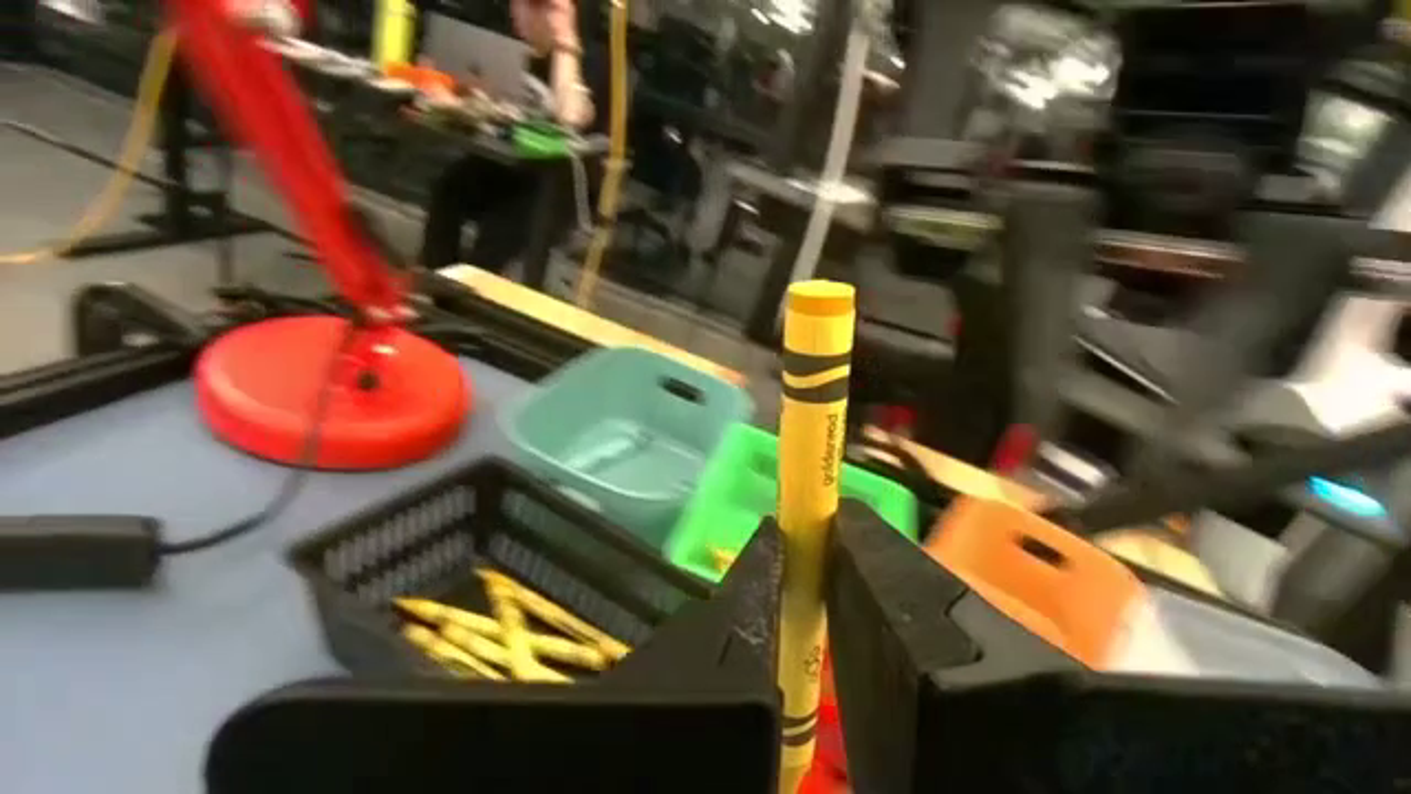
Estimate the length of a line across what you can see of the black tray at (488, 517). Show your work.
Real size ≈ 13.0 cm
Edge pixels: (309, 590), (639, 541)
Apparent size = √((639 − 309)² + (590 − 541)²) = 334 px
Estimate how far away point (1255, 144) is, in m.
0.195
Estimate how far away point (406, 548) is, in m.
0.307
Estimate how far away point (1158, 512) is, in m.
0.447
